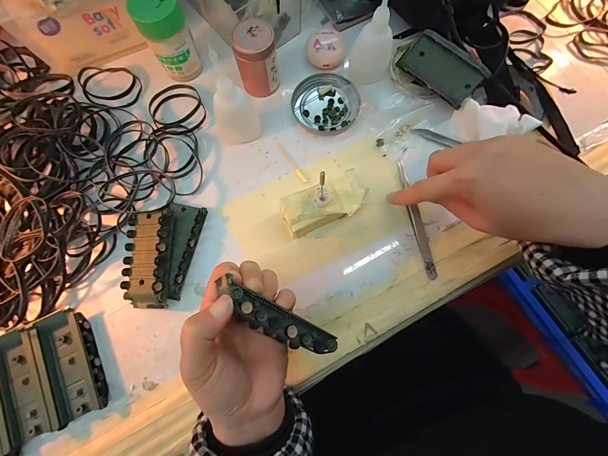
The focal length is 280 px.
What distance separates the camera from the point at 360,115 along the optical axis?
323 millimetres

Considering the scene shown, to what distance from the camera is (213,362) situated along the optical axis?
18.0 cm

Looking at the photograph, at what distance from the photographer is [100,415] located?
25.9 centimetres

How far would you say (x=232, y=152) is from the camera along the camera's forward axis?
0.322m

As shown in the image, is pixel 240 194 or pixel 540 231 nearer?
pixel 540 231

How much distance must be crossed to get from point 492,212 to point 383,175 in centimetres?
12.4

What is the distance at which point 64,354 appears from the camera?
268 mm

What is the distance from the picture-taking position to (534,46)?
0.350 meters

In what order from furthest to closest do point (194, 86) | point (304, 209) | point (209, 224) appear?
point (194, 86)
point (209, 224)
point (304, 209)

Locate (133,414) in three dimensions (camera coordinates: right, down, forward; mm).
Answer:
(-159, 174, 260)

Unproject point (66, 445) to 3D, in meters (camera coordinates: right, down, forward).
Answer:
(-0.217, 0.199, 0.254)

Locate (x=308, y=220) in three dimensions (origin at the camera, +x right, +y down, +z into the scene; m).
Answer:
(0.004, -0.007, 0.266)

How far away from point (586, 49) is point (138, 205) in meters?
0.569

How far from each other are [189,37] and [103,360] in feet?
1.153

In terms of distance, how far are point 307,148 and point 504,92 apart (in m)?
0.219

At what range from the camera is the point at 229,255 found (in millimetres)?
293

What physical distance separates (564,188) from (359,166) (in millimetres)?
176

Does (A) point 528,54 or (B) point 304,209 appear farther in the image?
(A) point 528,54

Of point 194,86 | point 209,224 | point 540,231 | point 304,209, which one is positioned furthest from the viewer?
point 194,86

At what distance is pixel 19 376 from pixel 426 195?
0.408m

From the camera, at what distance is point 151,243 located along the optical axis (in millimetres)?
277

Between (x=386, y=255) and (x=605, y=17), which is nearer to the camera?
(x=386, y=255)

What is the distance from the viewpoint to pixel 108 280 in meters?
0.290
